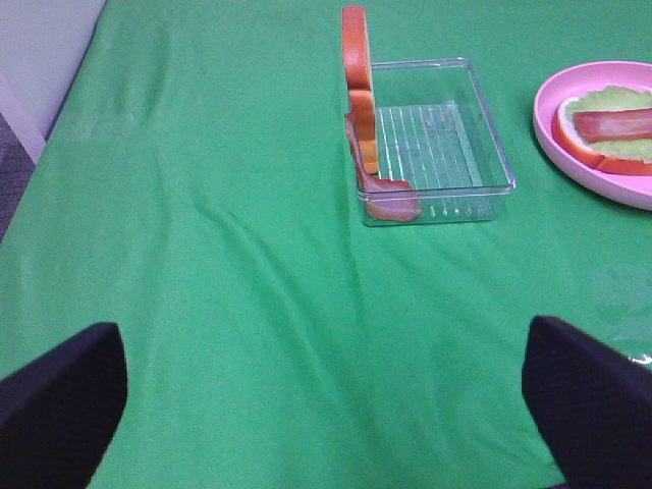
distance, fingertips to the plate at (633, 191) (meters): 0.413
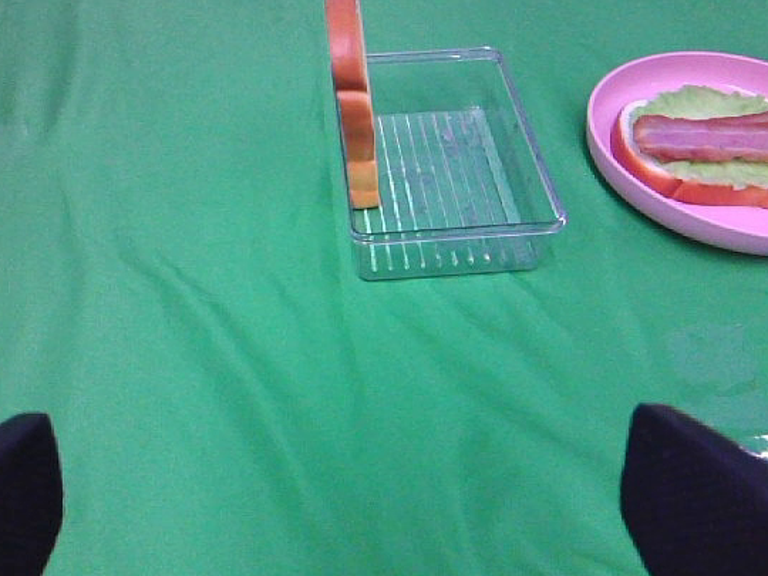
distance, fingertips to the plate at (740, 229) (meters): 0.414
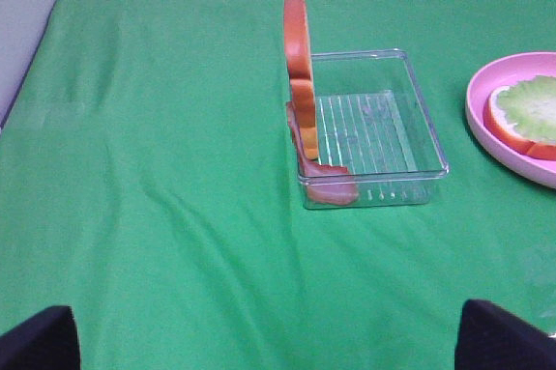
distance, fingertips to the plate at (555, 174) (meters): 0.412
